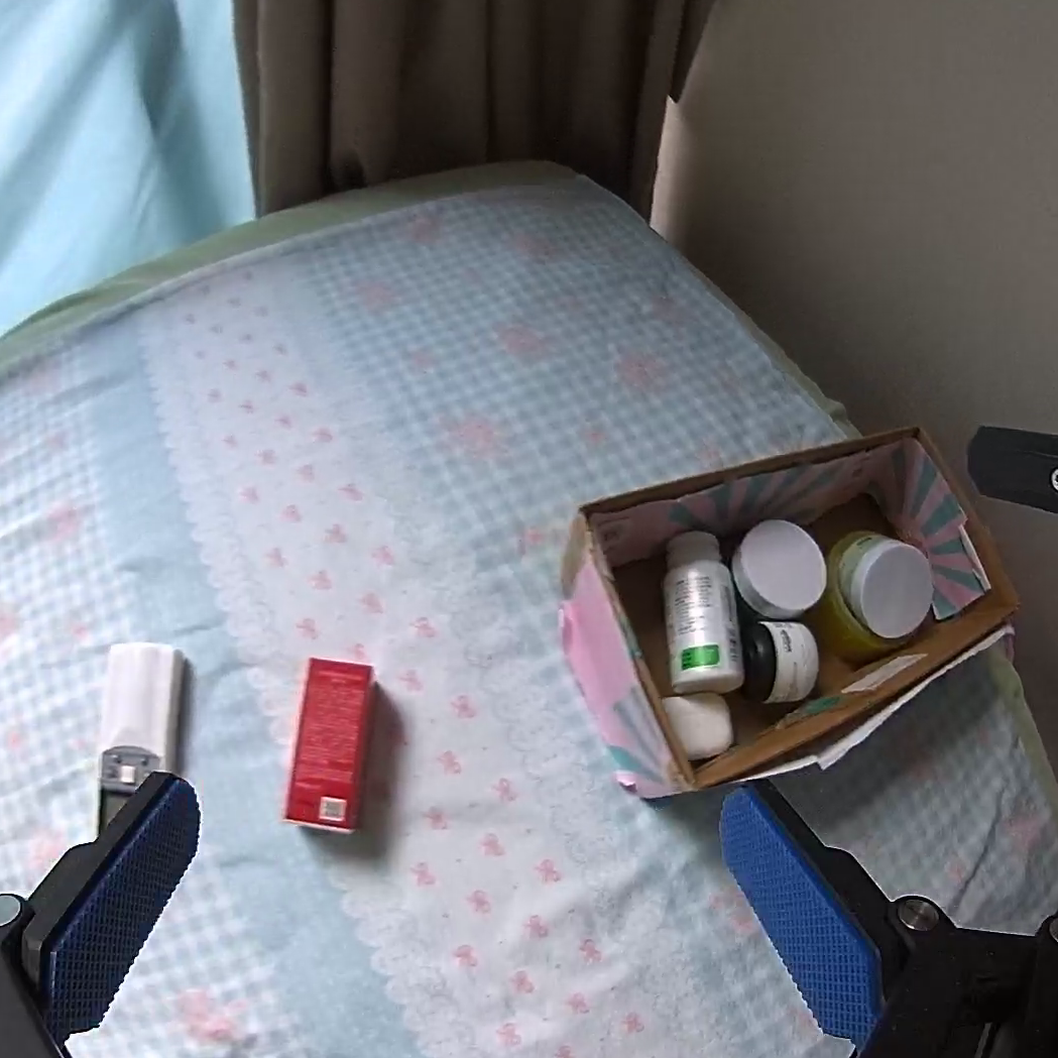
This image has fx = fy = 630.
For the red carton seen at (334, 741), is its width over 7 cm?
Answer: Nope.
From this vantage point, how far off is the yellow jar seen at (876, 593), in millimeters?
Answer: Depth: 367 mm.
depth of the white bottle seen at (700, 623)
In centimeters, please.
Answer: 38.0 cm.
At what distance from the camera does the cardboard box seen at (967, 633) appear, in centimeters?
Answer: It's about 33.0 cm away.
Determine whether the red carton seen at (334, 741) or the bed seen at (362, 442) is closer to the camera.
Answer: The red carton is in front.
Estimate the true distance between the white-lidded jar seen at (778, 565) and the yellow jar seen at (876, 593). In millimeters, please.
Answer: About 79 mm apart.
